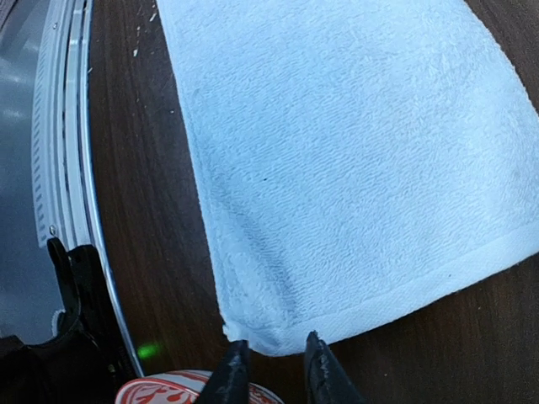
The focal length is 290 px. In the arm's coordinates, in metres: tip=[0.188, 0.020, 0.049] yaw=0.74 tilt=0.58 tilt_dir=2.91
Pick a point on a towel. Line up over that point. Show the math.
Towel: at (364, 132)
Where the gripper would land: (302, 323)
Error right in the image: about 0.029 m
Error up in the image: about 0.086 m
Image right, in the arm's axes = (cos(yaw), sin(yaw)) = (cos(0.74), sin(0.74)) = (0.738, 0.674)
Image up, in the arm's axes = (-sin(yaw), cos(yaw)) = (-0.674, 0.738)
Move = error right * image right + error up * image up = 0.029 * (0.738, 0.674) + 0.086 * (-0.674, 0.738) = (-0.037, 0.083) m
Target = tip + move = (0.188, 0.020) + (-0.037, 0.083) = (0.151, 0.103) m
Distance to move = sqrt((-0.037)^2 + 0.083^2) = 0.091 m
Lined up before moving (within 0.02 m)? 0.091 >= 0.02, so no
